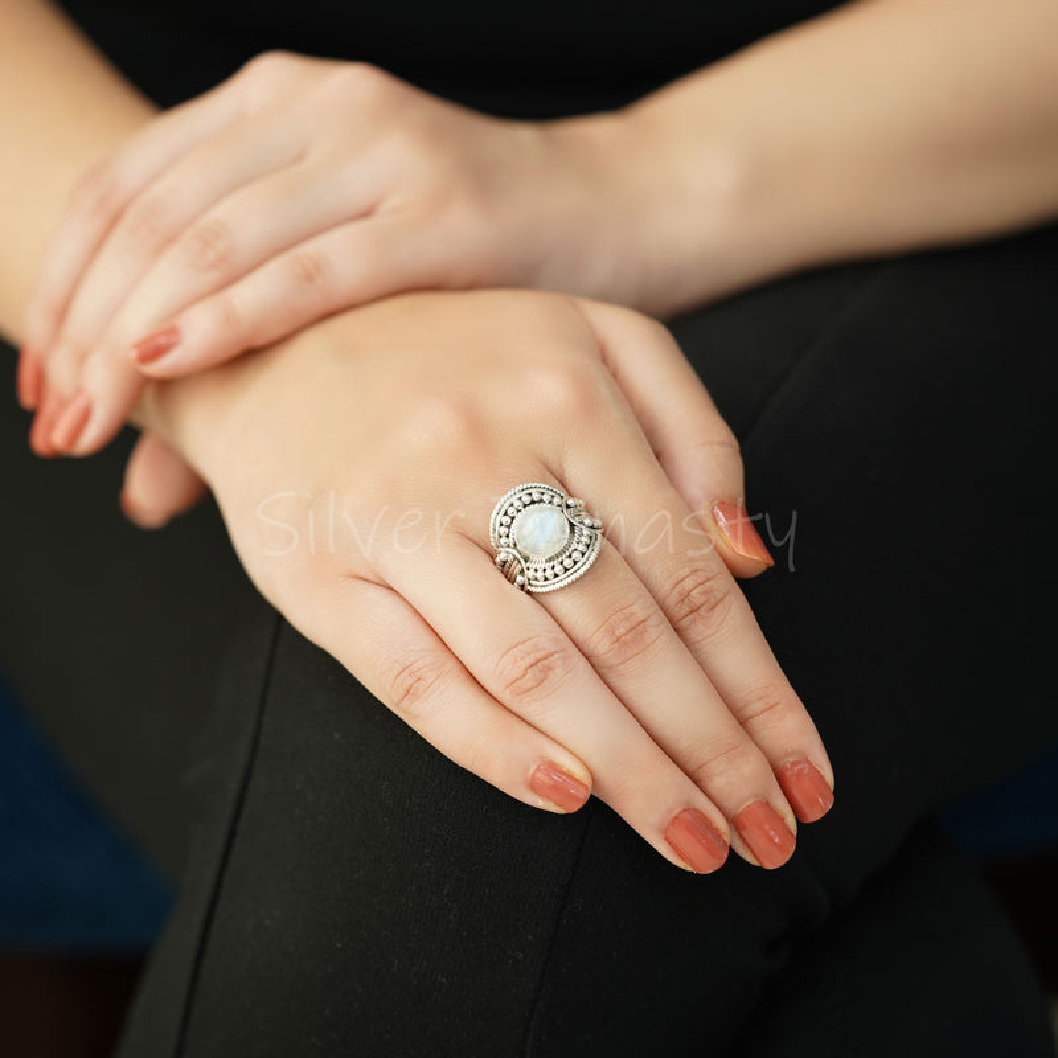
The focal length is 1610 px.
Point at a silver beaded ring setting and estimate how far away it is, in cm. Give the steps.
Pixel: (542, 537)
Opposite edges: (493, 509), (590, 564)
Span in pixels = sqrt((590 - 493)**2 + (564 - 509)**2) = 112 px
Physical span ~ 2.0 cm
Distance = focal length * physical span / span in pixels = 1610 * 2.0 / 112 = 28.8 cm
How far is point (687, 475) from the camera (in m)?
0.306
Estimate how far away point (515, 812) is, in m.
0.290
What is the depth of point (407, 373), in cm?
31.1
